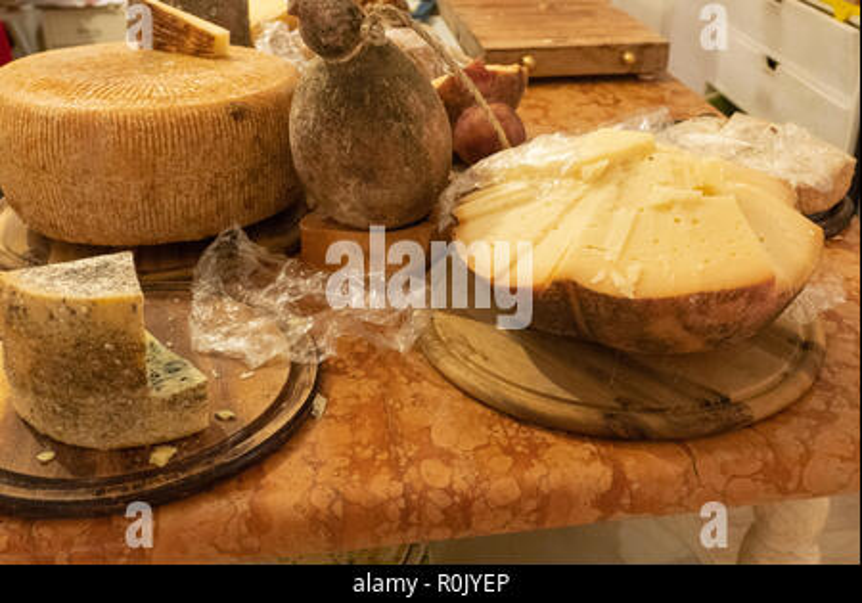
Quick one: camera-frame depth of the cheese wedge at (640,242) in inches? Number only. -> 39.8
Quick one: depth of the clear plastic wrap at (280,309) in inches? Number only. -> 45.4
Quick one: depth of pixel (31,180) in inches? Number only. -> 46.6
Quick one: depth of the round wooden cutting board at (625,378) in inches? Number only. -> 41.1
